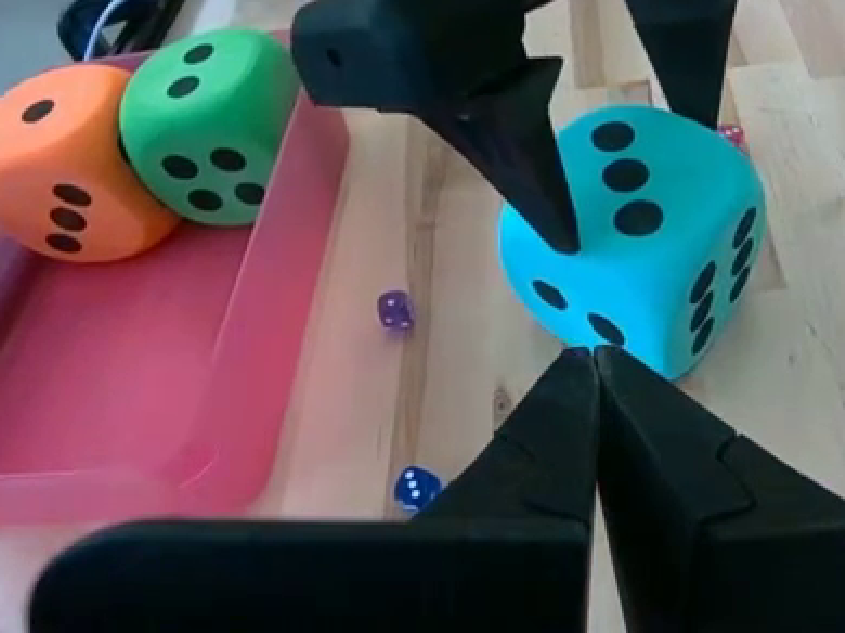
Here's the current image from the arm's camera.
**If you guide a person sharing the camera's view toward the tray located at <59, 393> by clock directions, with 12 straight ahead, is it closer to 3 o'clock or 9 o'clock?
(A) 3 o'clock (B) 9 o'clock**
(B) 9 o'clock

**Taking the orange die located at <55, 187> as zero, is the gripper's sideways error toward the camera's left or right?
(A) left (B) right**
(B) right

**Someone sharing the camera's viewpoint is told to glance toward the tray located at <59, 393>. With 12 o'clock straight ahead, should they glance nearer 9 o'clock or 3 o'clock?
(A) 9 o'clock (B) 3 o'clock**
(A) 9 o'clock

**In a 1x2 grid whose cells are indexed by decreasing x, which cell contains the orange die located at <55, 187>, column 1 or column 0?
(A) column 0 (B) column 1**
(B) column 1

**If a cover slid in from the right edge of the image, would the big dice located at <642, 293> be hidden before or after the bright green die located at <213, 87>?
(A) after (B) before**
(B) before

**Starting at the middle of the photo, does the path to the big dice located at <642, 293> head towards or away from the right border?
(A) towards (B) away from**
(A) towards

